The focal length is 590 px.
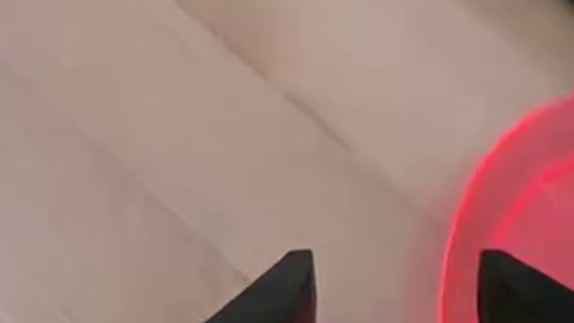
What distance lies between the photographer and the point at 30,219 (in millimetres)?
157

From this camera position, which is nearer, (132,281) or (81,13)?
(132,281)

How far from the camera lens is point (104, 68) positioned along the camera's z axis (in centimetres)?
17.5

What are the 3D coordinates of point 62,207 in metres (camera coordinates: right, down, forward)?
(-0.058, 0.012, 0.160)

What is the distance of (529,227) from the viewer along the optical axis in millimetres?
175

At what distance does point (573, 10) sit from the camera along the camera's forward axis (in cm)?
20.7

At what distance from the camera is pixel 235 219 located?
0.165 metres

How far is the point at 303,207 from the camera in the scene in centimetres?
16.9

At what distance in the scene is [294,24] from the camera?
0.188m

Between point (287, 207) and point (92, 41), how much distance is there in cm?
7.3

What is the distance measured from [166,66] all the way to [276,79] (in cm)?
3.2

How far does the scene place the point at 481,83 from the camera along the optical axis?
191mm

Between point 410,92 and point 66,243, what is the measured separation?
0.357ft

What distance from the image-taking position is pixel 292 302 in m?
0.083

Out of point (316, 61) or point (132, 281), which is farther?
point (316, 61)

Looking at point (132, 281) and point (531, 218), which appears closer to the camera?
point (132, 281)

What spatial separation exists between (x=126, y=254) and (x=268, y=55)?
7.2cm

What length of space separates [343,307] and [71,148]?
85 millimetres

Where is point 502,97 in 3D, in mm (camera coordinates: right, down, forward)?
(70, -21, 190)

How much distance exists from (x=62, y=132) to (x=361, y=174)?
0.084m

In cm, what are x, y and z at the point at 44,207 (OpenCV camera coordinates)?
(-6.2, 1.2, 15.9)
